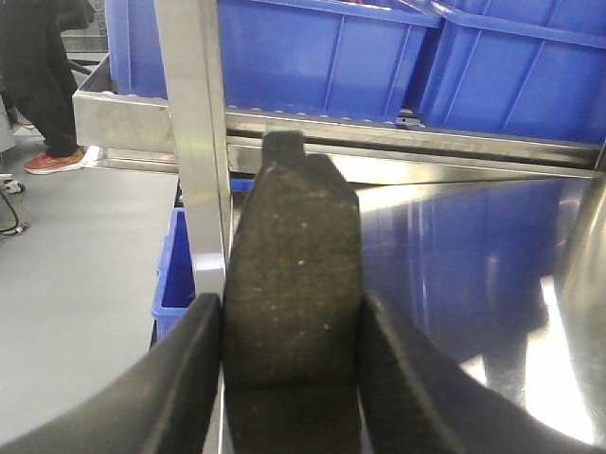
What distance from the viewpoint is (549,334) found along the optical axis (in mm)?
433

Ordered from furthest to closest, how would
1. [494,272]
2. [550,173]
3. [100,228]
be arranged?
[100,228], [550,173], [494,272]

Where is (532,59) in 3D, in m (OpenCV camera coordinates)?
(0.346, -0.215, 0.688)

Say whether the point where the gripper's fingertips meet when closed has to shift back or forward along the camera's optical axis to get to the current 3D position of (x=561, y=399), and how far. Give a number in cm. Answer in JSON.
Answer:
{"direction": "forward", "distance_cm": 25.3}

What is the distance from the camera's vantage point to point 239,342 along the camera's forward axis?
110 millimetres

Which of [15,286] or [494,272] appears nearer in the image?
[494,272]

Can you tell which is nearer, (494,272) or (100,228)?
(494,272)

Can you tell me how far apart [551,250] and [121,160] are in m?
0.560

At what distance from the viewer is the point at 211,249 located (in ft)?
2.207

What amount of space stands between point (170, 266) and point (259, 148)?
0.414m

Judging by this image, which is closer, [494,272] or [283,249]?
[283,249]

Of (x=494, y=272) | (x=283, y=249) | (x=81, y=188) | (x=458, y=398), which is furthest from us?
(x=81, y=188)

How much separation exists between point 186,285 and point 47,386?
59.2cm

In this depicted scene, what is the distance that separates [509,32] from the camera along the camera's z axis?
64.8 cm

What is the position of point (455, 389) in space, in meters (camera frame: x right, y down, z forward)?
(0.027, 0.031, 0.079)

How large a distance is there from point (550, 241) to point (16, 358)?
4.575 ft

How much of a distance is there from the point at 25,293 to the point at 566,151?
159.4 centimetres

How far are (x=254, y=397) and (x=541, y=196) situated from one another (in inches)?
25.19

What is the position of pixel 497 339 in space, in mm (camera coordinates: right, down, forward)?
(182, 120, 426)

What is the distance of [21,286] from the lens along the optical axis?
1584 millimetres

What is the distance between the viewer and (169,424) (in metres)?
0.065

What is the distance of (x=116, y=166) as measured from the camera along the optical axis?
658mm

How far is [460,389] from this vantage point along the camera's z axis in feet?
0.260

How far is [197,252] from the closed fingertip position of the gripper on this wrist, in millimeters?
564

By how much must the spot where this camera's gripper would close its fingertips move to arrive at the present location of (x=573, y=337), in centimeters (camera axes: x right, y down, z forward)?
(25.3, 8.9, 30.9)

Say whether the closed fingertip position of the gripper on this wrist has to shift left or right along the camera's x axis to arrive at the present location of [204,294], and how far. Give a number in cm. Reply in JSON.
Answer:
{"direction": "left", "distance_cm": 2.2}

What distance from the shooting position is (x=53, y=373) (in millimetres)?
1301
